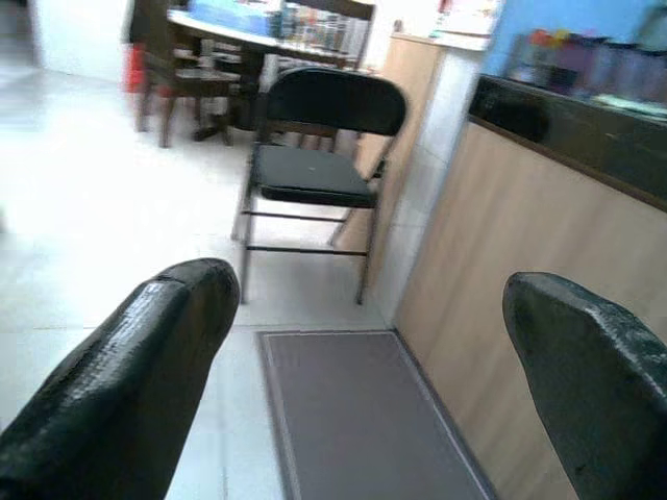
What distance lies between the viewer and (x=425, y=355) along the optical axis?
4.100 feet

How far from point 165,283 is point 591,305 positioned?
78mm

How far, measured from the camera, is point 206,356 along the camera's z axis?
0.281 feet

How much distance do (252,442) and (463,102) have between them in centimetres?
99.4

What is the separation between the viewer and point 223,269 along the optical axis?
0.095 m

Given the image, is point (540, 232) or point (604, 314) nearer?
point (604, 314)

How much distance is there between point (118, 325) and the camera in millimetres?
66

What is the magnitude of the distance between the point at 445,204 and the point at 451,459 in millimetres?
656

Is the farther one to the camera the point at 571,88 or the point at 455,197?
the point at 455,197

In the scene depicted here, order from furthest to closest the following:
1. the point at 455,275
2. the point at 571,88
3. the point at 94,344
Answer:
1. the point at 455,275
2. the point at 571,88
3. the point at 94,344

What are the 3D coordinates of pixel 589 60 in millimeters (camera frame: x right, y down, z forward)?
(513, -368, 844)

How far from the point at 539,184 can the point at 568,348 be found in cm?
89.0

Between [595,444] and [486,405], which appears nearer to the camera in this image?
[595,444]

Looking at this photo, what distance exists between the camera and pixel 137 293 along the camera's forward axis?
0.243 feet

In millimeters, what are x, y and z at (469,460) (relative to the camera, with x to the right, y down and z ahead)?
(331, 528, 1025)

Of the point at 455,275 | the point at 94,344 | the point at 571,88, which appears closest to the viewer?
the point at 94,344

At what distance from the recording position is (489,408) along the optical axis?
97.8cm

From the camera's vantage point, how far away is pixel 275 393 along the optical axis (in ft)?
3.703

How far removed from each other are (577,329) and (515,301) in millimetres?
22

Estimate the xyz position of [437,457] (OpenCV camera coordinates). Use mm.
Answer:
(258, 531, 1046)

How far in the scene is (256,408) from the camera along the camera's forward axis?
108.2 cm

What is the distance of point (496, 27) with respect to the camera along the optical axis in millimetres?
992

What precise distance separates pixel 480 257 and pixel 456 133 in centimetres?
34.0
